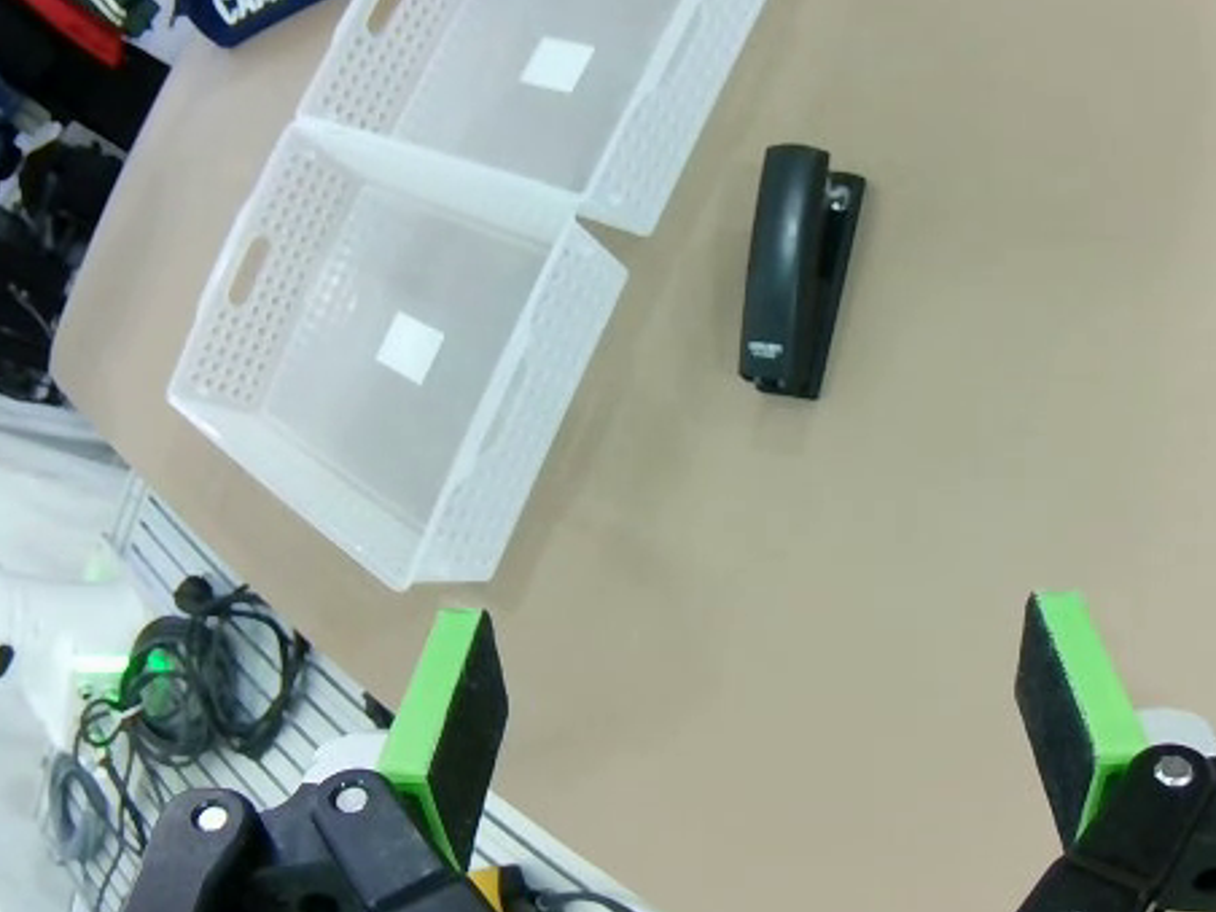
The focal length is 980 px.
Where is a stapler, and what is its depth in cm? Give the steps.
Position in the image: (797, 264)
Edge pixels: (770, 394), (819, 148)
Size in pixels = √((819 − 770)² + (394 − 148)²) = 251 px
Real size ≈ 11.7 cm
Depth = focal length × real size ÷ size in pixels = 980 × 11.7 ÷ 251 = 45.7 cm
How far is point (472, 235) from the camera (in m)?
0.607
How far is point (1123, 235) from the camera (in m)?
0.431
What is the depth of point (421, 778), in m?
0.098
